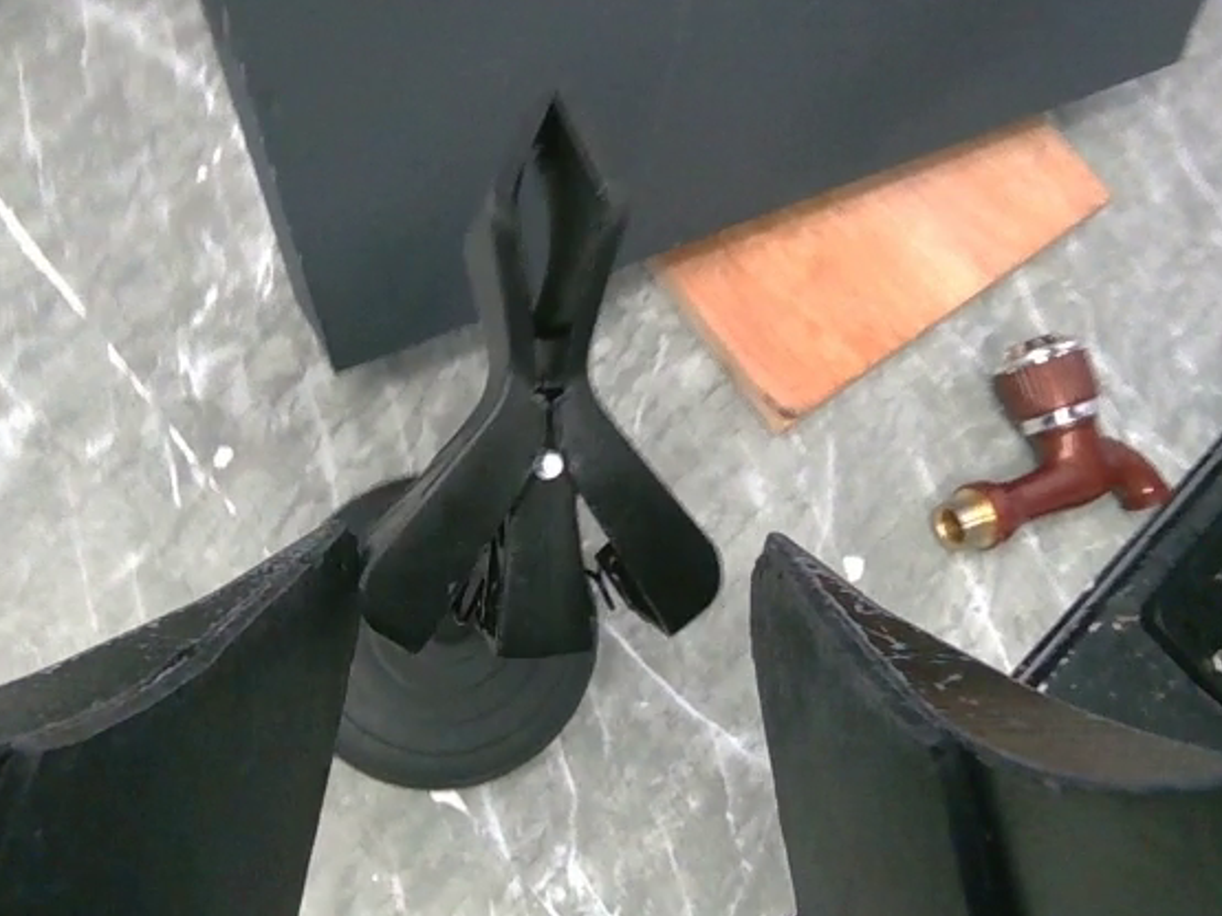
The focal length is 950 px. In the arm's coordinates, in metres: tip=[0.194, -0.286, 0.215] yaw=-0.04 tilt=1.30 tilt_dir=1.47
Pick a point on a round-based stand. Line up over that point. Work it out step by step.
Round-based stand: pixel (452, 714)
Spot straight below the gripper: (457, 704)
Gap right in the image ~ -0.002 m
Gap up in the image ~ -0.003 m
Image right, in the arm's axes = (cos(yaw), sin(yaw)) = (cos(-0.04), sin(-0.04)) = (0.999, -0.040)
Image up, in the arm's axes = (-sin(yaw), cos(yaw)) = (0.040, 0.999)
Move = gap right * image right + gap up * image up = -0.002 * (0.999, -0.040) + (-0.003) * (0.040, 0.999) = (-0.002, -0.003) m
Target = tip + move = (0.194, -0.286) + (-0.002, -0.003) = (0.192, -0.289) m
Distance to move = sqrt((-0.002)**2 + (-0.003)**2) = 0.004 m
Lined up before moving (within 0.02 m)? 0.004 < 0.02, so yes
